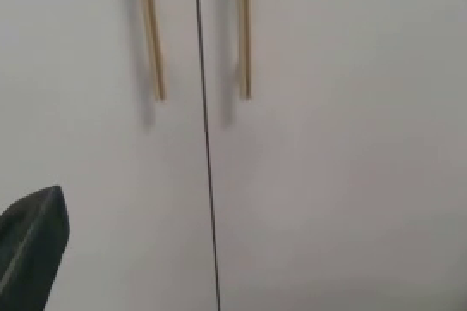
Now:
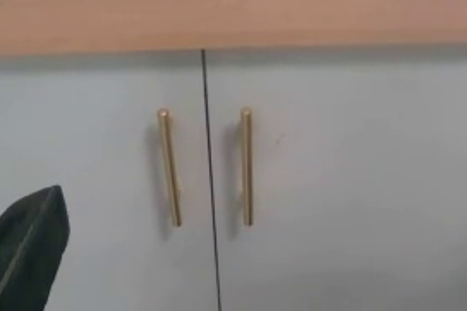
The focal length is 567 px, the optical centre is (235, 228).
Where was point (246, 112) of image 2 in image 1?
out of view
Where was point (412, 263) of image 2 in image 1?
[437, 162]
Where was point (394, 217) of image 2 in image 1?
[416, 97]
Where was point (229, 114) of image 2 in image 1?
out of view
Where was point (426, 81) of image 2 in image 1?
out of view
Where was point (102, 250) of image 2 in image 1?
[74, 139]
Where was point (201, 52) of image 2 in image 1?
out of view
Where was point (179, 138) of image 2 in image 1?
out of view
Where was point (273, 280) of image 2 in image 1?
[275, 185]
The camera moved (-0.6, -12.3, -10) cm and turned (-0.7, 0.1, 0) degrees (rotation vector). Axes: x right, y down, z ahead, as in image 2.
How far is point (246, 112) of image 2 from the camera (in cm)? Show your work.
Match in image 1: out of view, so can't triangulate
Estimated depth ≈ 53.1 cm
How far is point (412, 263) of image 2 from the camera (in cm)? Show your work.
Match in image 1: (437, 162)
Lens distortion: small
With the camera's turn undone = (437, 162) rotated by (0.7, -0.1, 0) degrees = (436, 155)
Disparity in y = 155 − 263 = -108 px
Pixels from centre = 155 − 228 = -73 px
Depth = (focal length × move down − pixels from centre × move ahead) / disparity = (567 × (-12.3) − (-73) × (-10)) / (-108) = (-6974.1 − 730) / (-108) = -7704.1 / (-108) = 71.3 cm
